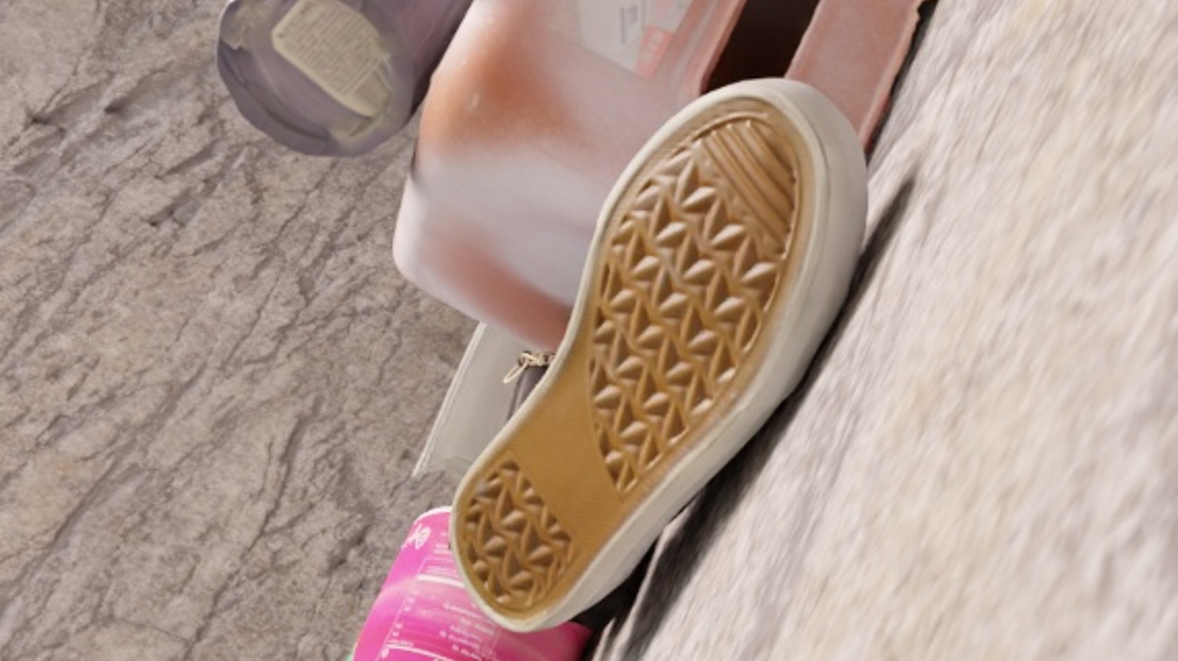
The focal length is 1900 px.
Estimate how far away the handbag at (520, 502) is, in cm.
76.8
